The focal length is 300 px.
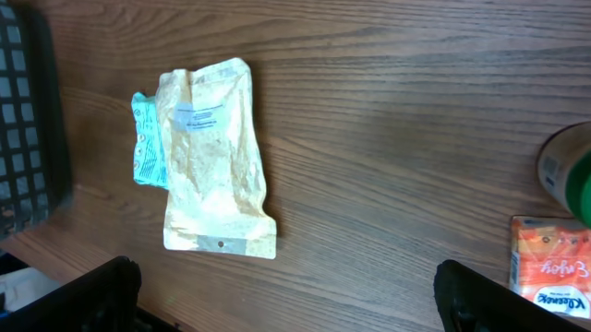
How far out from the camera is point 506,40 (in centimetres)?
23.4

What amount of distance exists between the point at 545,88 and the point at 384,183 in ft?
0.485

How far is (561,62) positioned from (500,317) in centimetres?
24.8

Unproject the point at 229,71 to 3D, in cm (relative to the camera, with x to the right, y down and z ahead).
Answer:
(-6.8, -9.9, 31.9)

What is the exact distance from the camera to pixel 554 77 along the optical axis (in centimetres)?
22.8

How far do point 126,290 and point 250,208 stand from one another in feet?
0.822

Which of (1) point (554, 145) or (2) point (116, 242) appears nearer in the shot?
(1) point (554, 145)

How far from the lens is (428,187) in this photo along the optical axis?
11.18 inches

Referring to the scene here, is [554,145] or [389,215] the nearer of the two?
[554,145]

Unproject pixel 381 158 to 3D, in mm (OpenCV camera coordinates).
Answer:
(88, -6, 295)

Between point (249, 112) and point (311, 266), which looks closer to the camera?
point (249, 112)

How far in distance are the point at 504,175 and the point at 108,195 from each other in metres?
0.543

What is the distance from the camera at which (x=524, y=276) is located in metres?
0.241

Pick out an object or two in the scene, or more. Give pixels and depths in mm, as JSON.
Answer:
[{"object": "dark slatted basket", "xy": [27, 120], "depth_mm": 439}, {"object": "green-lidded jar", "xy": [568, 171], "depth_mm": 191}, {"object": "beige pouch", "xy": [214, 158], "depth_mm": 336}, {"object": "orange packet", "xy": [549, 267], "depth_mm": 233}, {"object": "teal packet", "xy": [148, 147], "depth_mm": 395}]

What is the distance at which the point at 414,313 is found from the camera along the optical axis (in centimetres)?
31.9

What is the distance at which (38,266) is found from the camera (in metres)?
0.657

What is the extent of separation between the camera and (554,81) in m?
0.228

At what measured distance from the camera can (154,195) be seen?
0.446 metres
